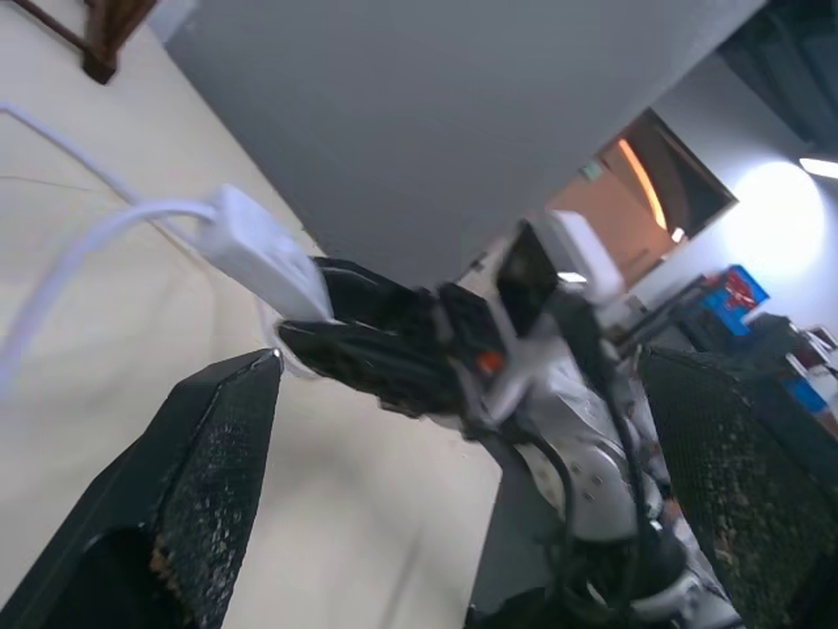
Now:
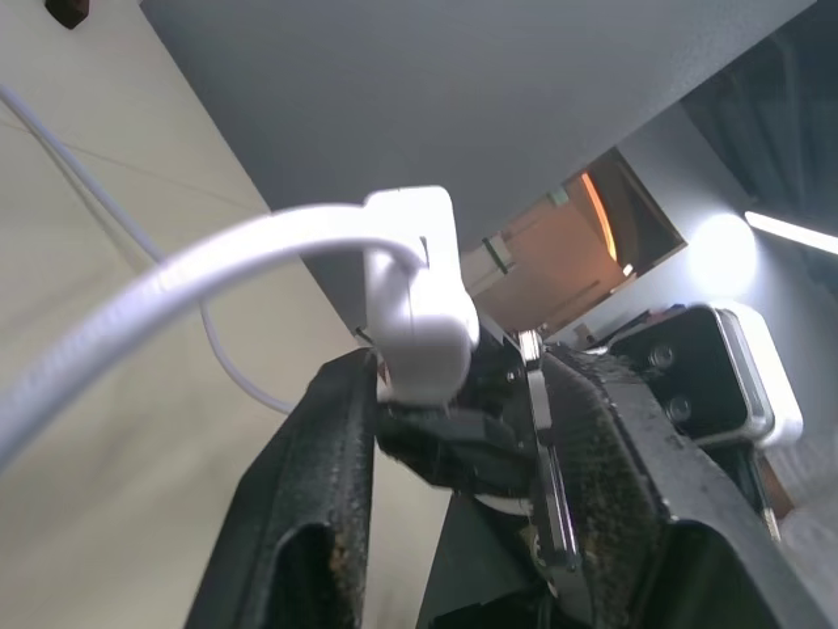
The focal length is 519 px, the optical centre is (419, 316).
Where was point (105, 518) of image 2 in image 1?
hidden
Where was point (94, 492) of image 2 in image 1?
hidden
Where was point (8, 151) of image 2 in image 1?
[61, 207]
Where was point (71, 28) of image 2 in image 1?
[104, 83]
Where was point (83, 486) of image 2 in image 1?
hidden
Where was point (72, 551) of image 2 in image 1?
hidden
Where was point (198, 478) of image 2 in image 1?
hidden
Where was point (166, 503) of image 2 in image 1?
hidden
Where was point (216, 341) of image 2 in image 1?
hidden
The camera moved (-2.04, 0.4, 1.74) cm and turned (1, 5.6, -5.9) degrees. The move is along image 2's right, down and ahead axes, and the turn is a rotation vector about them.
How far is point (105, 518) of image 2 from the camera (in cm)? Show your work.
Same point in image 1: hidden, so can't triangulate
Depth ≈ 20.2 cm
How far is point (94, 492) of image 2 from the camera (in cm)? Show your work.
Same point in image 1: hidden, so can't triangulate
Depth ≈ 20.5 cm
